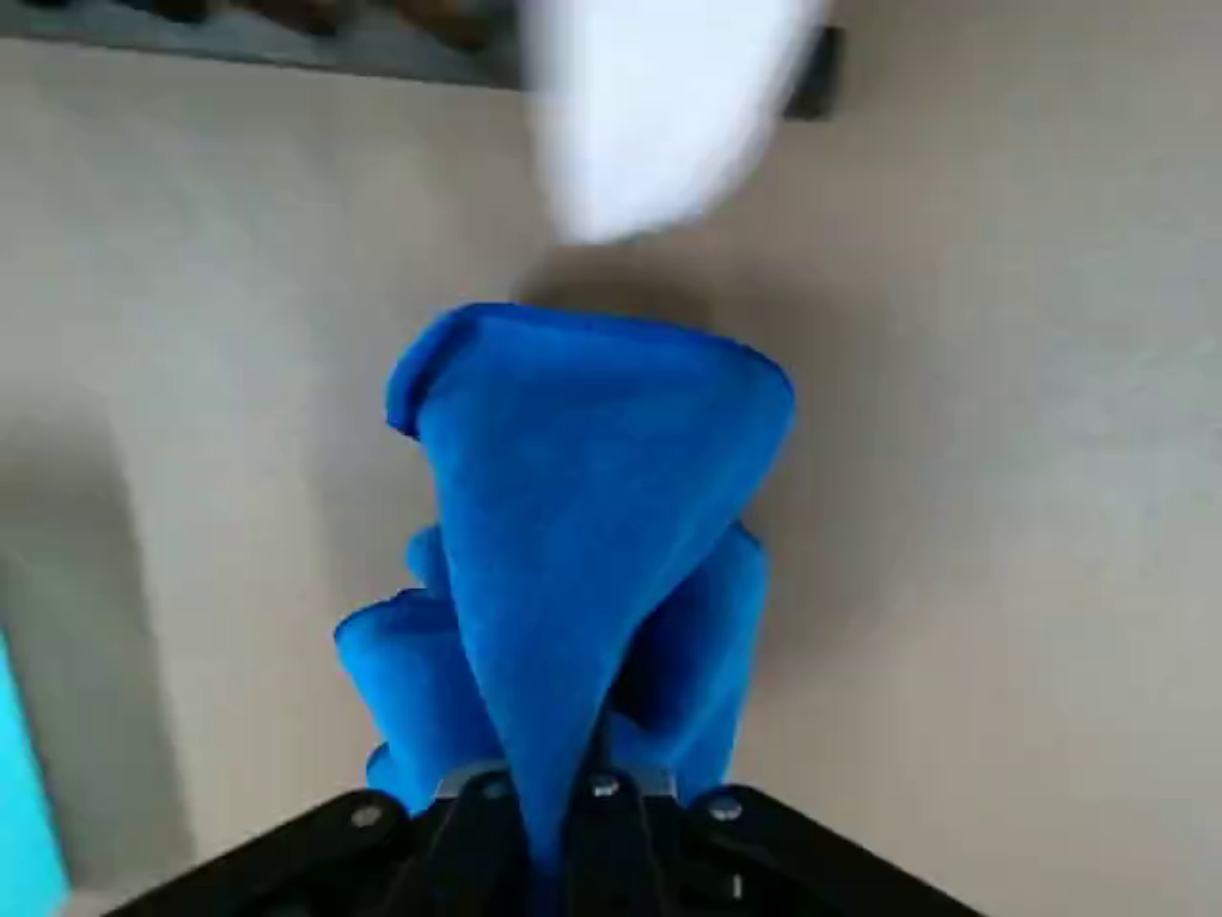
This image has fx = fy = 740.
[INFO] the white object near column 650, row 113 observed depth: 147 millimetres
